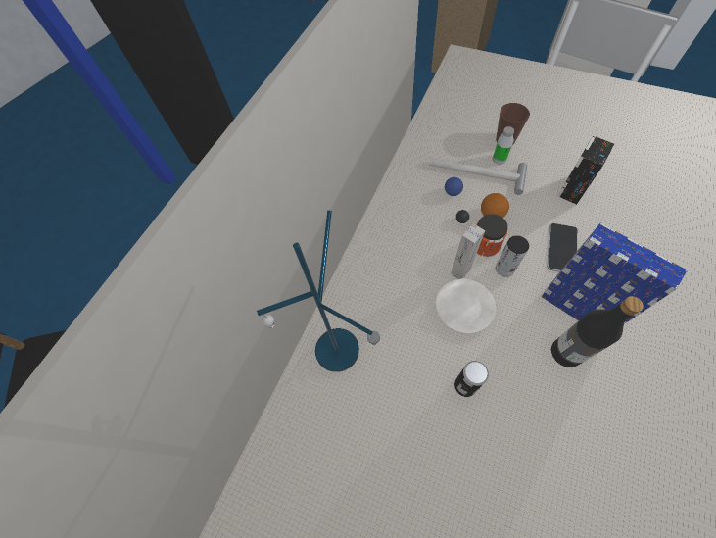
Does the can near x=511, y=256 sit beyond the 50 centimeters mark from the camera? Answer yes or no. yes
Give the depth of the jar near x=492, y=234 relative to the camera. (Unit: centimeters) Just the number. 101.7
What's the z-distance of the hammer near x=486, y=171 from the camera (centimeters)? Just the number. 121.6
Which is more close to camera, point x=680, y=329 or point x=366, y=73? point x=680, y=329
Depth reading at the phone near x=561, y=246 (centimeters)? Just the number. 108.7
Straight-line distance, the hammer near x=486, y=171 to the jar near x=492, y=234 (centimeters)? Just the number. 29.5
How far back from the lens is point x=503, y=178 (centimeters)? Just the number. 121.3
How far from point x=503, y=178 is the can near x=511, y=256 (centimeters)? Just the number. 35.7
